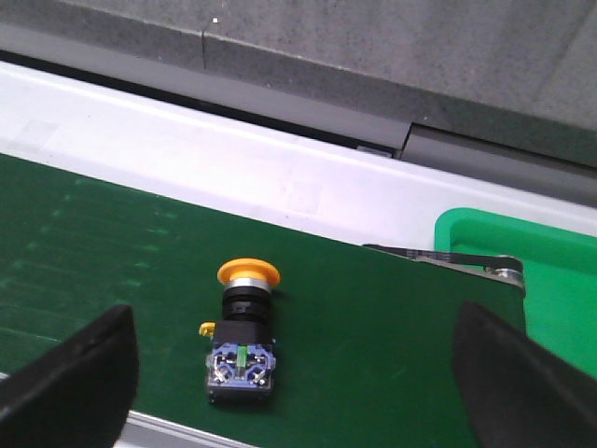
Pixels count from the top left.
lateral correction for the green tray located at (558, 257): right
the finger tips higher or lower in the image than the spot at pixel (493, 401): higher
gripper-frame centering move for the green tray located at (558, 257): right: 0.23 meters, down: 0.11 meters
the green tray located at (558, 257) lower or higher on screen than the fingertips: higher
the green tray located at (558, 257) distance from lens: 0.42 meters
